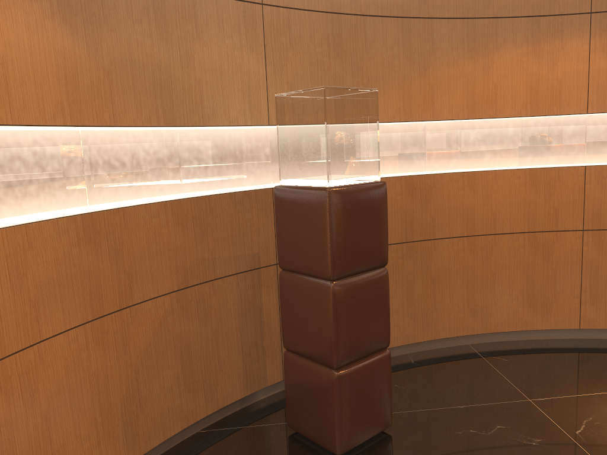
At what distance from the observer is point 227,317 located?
3.30 meters

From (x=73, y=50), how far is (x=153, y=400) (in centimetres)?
184

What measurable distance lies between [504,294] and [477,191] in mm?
895

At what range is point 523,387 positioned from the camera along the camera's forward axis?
3.61m

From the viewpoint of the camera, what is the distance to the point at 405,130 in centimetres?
395

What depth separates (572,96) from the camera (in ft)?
13.4

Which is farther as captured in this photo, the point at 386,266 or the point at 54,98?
the point at 386,266

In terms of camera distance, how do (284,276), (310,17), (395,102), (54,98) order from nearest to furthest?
(54,98) < (284,276) < (310,17) < (395,102)

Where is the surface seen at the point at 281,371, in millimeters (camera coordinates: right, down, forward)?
(-154, 1001, 3647)

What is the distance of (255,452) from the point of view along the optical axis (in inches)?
118

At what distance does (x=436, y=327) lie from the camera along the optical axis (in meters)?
4.26

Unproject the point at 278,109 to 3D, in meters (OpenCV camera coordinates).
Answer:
(-0.14, -0.65, 2.89)

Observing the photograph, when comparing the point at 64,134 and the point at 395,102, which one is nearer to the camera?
the point at 64,134

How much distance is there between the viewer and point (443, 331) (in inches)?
168

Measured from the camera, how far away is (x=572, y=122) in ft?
13.5

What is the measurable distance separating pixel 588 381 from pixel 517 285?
0.92m

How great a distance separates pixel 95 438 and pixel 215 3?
2.43 meters

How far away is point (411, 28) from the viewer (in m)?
3.85

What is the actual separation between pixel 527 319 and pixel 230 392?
2544 mm

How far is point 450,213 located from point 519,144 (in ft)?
2.52

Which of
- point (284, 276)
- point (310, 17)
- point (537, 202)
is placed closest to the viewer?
point (284, 276)

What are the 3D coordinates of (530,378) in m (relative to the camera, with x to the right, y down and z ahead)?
(1.62, 1.07, 3.74)
